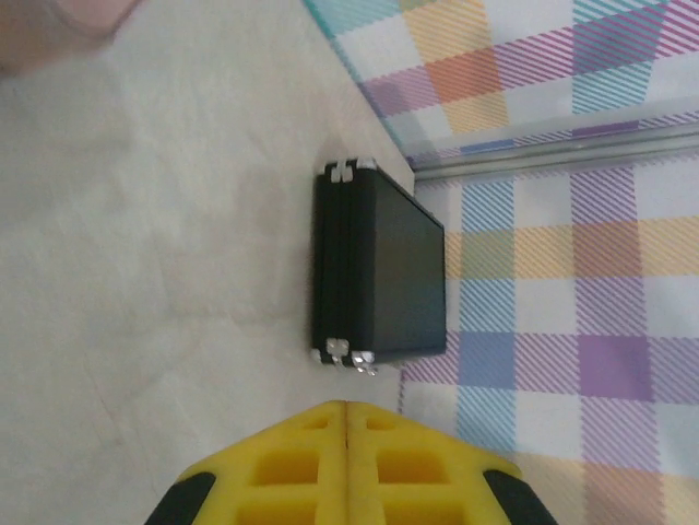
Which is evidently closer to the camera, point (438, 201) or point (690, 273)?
point (690, 273)

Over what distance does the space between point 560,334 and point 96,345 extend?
2.037 ft

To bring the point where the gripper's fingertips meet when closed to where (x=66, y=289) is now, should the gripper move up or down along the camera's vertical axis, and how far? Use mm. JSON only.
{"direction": "up", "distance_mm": 22}

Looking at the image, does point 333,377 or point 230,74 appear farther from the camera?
point 333,377

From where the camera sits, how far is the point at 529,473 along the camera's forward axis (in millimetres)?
609

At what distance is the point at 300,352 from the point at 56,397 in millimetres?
230

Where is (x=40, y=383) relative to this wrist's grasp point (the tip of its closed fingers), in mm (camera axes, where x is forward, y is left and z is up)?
(116, 150, -24)

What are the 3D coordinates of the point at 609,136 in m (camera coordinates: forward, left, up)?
(0.660, -0.415, 0.198)

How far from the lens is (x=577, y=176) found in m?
0.695

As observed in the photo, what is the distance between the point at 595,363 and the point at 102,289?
636 millimetres

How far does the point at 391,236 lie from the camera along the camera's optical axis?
457 millimetres

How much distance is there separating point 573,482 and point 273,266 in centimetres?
52.2

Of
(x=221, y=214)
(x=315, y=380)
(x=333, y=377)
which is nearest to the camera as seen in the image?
(x=221, y=214)

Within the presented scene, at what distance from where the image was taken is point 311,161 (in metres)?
0.449

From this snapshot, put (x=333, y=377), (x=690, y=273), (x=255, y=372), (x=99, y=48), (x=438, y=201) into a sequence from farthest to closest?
(x=438, y=201) > (x=690, y=273) > (x=333, y=377) > (x=255, y=372) > (x=99, y=48)

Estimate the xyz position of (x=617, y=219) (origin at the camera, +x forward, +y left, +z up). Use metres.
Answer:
(0.652, -0.421, 0.068)

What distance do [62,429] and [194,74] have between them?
24.1cm

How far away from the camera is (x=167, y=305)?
0.916ft

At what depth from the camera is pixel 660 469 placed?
0.548m

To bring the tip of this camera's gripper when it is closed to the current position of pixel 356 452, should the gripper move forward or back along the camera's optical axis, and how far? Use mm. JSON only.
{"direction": "back", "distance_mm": 24}

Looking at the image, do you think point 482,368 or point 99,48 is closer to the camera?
point 99,48

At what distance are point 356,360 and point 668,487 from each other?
0.469m

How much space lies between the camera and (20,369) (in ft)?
0.661

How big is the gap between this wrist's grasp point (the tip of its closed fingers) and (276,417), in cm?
31.1

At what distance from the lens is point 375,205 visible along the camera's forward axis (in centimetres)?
42.1

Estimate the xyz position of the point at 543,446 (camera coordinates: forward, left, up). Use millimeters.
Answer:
(611, -287, -262)

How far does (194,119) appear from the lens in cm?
30.5
